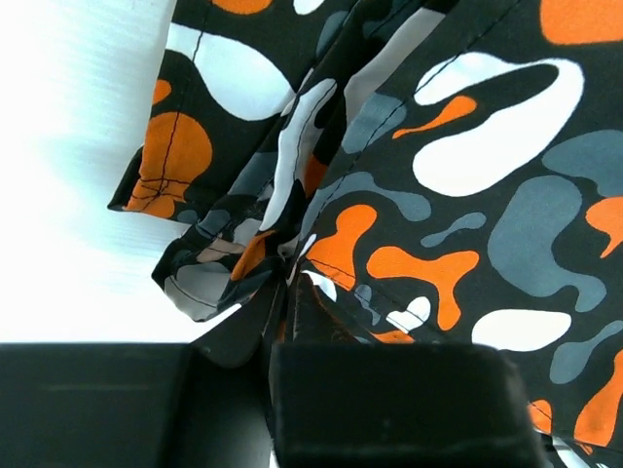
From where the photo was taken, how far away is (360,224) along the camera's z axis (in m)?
0.149

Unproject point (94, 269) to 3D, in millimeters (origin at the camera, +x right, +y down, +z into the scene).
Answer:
(-84, 13, 159)

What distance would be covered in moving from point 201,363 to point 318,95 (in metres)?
0.097

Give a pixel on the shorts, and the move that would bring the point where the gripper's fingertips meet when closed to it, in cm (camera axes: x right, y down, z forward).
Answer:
[467, 195], offset (6.6, -3.2, -1.1)

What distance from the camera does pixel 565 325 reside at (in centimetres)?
17.8

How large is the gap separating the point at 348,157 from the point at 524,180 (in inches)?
2.46

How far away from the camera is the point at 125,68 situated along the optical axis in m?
0.104

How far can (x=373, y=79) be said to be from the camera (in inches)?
4.54

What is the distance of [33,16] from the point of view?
93mm

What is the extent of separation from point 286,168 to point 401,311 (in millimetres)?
94

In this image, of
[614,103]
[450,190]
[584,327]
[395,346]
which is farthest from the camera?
[584,327]

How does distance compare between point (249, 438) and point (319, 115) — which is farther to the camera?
point (319, 115)

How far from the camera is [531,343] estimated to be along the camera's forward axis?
0.603 feet

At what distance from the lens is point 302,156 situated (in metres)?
0.127

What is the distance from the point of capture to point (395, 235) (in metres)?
0.153

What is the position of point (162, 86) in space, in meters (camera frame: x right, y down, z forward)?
(-0.039, -0.044, 0.110)

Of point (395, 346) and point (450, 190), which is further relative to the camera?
point (450, 190)

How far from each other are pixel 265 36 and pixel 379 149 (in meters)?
0.049
